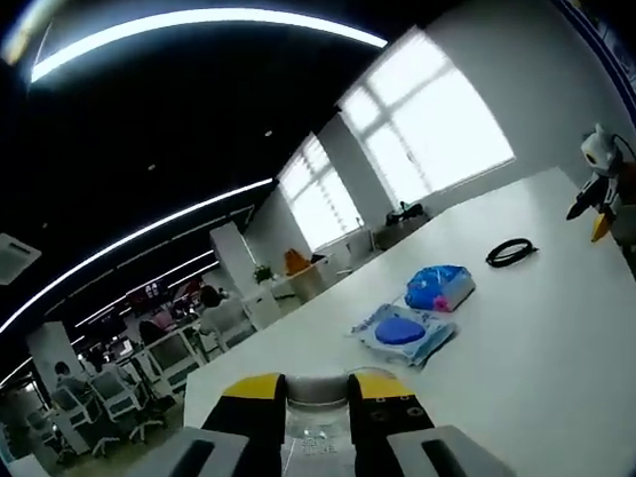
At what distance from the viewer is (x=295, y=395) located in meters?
0.095

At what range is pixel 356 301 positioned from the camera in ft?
2.658

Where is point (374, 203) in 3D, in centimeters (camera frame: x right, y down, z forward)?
(85.5, -54.7, 358.8)

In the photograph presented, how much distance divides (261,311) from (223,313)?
61.4 centimetres

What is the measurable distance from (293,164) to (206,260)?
321.9 cm

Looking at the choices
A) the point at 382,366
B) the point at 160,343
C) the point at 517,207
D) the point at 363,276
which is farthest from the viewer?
the point at 160,343

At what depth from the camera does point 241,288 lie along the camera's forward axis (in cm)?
520.6

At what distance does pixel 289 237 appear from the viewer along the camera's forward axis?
5.709 m

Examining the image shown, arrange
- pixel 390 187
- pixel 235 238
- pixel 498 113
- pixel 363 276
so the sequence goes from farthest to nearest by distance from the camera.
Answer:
pixel 235 238, pixel 390 187, pixel 498 113, pixel 363 276

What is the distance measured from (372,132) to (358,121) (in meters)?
0.296

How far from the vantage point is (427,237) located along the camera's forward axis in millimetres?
1285

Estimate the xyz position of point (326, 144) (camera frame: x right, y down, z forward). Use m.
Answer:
(0.139, -1.612, 3.929)

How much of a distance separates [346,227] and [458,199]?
218.1 cm

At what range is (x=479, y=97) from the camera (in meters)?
1.730

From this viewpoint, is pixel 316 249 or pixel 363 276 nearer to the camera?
pixel 363 276

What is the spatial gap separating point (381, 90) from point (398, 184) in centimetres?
134.9

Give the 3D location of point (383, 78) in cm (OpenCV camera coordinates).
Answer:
(83.1, -211.4, 256.5)

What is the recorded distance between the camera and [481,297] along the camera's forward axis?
1.241 feet

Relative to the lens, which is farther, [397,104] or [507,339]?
[397,104]

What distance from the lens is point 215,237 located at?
5516mm

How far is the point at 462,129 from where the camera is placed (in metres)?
2.080

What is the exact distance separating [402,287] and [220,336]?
9.279ft

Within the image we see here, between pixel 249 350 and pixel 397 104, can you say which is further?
pixel 397 104
